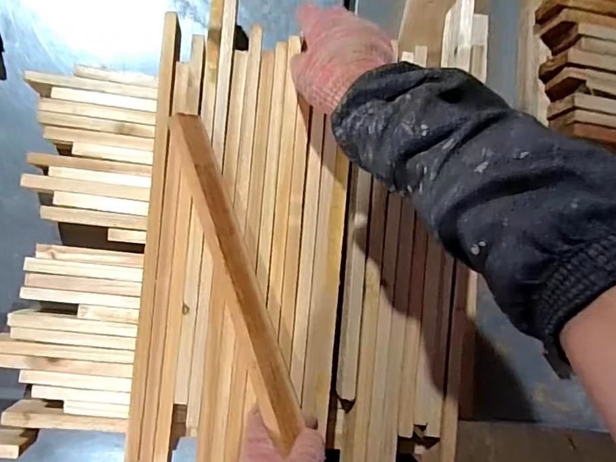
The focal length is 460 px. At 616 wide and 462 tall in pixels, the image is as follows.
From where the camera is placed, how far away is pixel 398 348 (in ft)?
1.706

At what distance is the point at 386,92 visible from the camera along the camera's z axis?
378 millimetres

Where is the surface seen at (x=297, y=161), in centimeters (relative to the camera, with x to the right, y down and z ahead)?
(-1.4, -7.8, 51.7)

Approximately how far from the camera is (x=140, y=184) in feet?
1.758

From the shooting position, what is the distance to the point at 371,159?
37.6 centimetres

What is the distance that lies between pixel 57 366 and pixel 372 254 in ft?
1.268

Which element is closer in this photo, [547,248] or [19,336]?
[547,248]

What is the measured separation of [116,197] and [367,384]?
0.360 metres

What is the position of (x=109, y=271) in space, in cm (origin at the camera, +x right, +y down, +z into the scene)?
(-23.7, 4.8, 52.5)

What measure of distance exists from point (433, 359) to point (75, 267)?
0.424m

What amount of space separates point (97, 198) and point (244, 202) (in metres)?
0.182

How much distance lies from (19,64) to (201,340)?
0.432m

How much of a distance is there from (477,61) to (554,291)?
0.369 m

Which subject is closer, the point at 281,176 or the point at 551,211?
the point at 551,211

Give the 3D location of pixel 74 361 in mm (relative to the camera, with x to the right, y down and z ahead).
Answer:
(-275, 153, 510)

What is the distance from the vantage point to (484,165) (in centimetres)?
30.0

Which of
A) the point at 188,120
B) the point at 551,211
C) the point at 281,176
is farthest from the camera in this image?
the point at 281,176

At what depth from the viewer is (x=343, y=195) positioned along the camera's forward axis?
521mm

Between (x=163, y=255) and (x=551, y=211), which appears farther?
(x=163, y=255)

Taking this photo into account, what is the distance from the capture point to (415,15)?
0.658 m

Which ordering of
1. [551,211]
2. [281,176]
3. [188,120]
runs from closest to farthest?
[551,211] < [188,120] < [281,176]

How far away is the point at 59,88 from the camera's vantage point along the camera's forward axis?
0.534 m

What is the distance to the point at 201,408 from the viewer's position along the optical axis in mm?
480
